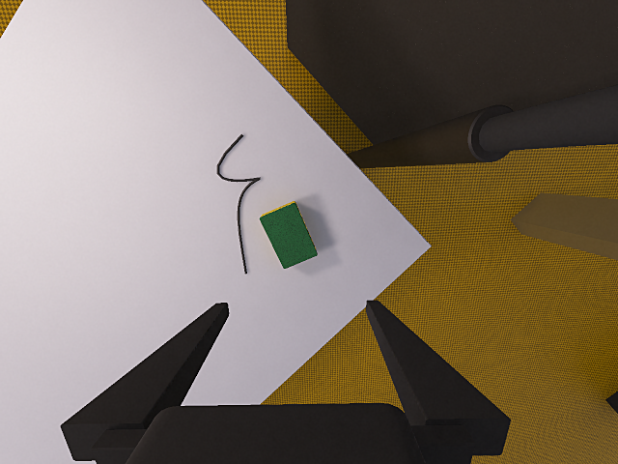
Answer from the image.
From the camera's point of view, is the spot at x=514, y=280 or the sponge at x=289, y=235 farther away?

The spot at x=514, y=280

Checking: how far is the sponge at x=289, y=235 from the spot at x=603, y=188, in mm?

About 2234 millimeters

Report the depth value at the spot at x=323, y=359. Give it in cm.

About 163.2 centimeters

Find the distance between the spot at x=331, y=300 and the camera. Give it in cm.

About 45.5 centimeters

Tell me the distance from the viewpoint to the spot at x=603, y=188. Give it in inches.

About 57.1 inches

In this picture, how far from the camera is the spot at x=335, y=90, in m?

About 1.089 meters

